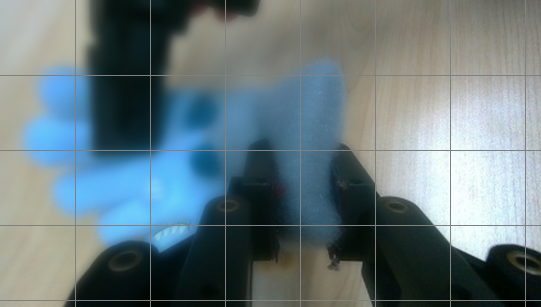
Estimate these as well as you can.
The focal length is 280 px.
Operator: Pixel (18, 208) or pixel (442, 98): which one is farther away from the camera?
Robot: Pixel (18, 208).
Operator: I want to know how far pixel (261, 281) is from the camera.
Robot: 5.5 in.
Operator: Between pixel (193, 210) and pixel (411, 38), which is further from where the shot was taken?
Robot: Pixel (411, 38).
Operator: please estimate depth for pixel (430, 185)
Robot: 5.4 in.
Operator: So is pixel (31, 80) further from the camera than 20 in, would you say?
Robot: No.
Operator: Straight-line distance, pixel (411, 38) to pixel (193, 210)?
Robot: 6.3 in.
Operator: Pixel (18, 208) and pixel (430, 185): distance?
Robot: 10.7 in.
